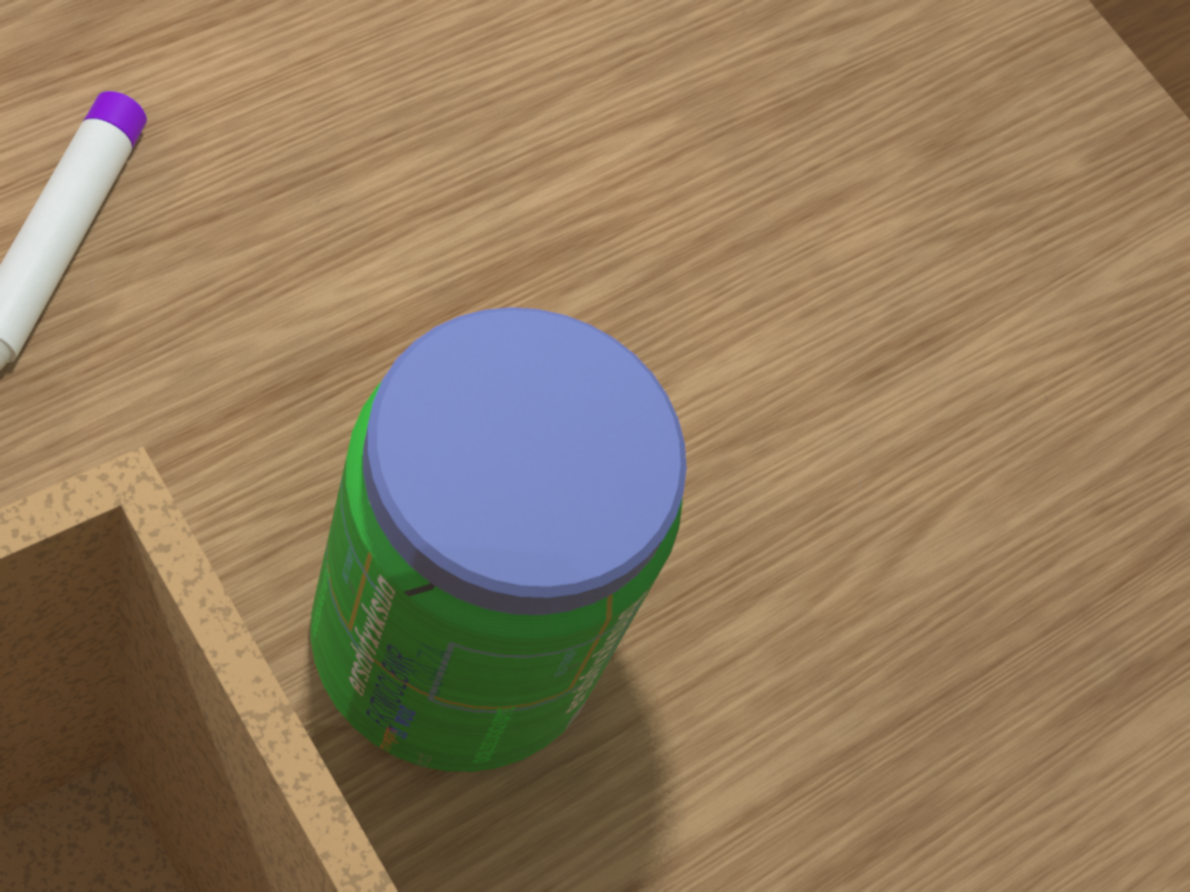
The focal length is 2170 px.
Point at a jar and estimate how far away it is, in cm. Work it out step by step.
Pixel: (494, 536)
Opposite edges: (346, 456), (632, 620)
Size in pixels = sqrt((632 - 346)**2 + (620 - 456)**2) = 330 px
Physical size ~ 8.2 cm
Depth = focal length * physical size / size in pixels = 2170 * 8.2 / 330 = 53.9 cm
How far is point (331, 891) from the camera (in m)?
0.429
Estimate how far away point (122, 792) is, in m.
0.593
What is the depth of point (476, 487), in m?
0.516
